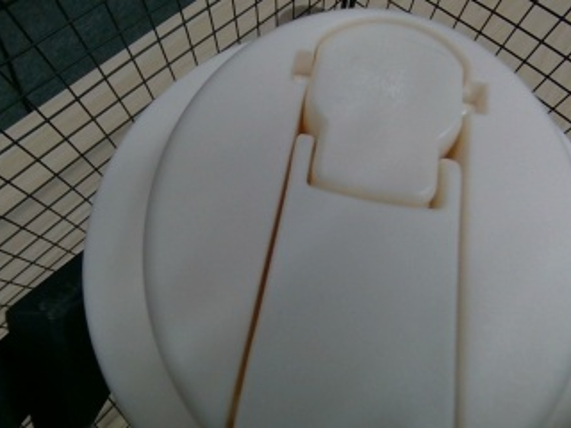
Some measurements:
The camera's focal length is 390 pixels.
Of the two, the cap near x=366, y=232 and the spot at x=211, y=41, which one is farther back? the spot at x=211, y=41
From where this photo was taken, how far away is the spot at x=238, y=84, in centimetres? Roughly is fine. approx. 7 centimetres
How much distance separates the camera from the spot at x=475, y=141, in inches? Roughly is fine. approx. 3 inches
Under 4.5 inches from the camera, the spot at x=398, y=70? yes
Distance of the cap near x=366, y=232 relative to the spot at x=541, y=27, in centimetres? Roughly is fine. approx. 36 centimetres
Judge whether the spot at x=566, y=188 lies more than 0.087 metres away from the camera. no
